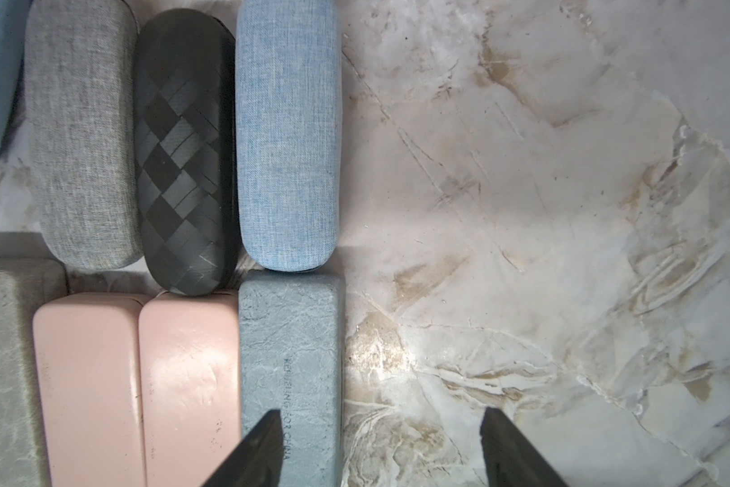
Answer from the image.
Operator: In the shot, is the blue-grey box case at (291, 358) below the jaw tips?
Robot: no
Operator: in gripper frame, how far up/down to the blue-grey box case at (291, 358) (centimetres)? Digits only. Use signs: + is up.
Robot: -5.5
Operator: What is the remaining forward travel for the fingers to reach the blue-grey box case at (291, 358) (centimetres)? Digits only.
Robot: 8.3
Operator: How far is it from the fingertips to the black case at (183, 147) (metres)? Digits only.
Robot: 0.177
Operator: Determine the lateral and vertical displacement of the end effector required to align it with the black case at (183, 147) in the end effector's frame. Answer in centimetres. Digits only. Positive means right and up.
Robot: [-11.7, 6.0]
